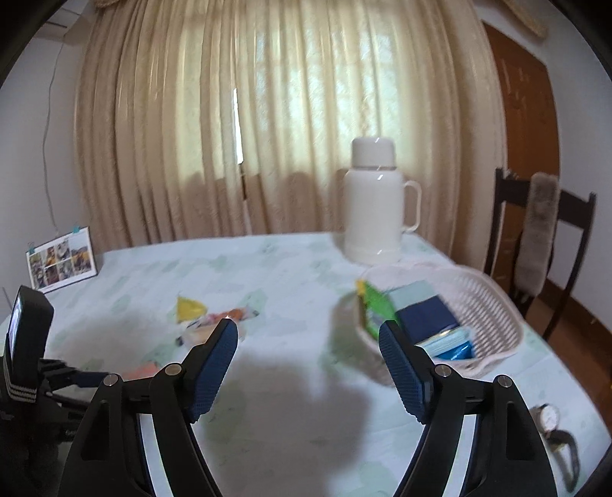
Find the depth of the spot at pixel column 360, row 285.
Answer: 9.2 inches
Find the depth of the spot at pixel column 237, row 108.
Answer: 31.4 inches
Find the depth of the spot at pixel column 305, row 349.
Answer: 10.1 inches
Find the depth of the spot at pixel column 225, row 126.
Answer: 31.7 inches
